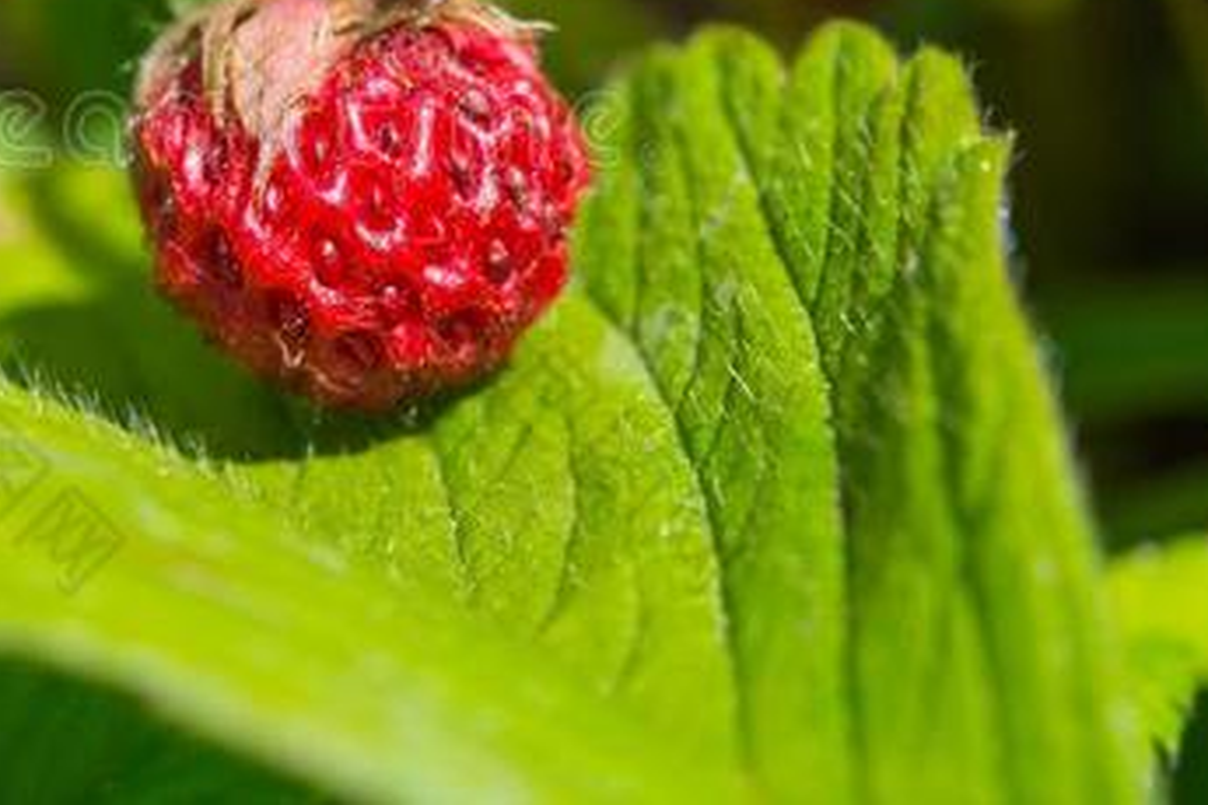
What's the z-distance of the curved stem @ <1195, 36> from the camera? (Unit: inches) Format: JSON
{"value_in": 6.3}

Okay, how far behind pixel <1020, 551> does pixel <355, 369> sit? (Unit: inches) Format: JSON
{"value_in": 0.8}

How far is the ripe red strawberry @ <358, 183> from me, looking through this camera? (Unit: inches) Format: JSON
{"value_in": 4.8}

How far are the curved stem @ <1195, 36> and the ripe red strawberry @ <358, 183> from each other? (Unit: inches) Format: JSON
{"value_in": 1.8}

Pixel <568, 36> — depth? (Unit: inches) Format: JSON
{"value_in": 6.3}

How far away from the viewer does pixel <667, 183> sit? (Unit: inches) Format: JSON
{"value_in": 5.0}

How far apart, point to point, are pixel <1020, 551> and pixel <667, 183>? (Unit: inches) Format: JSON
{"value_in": 1.0}

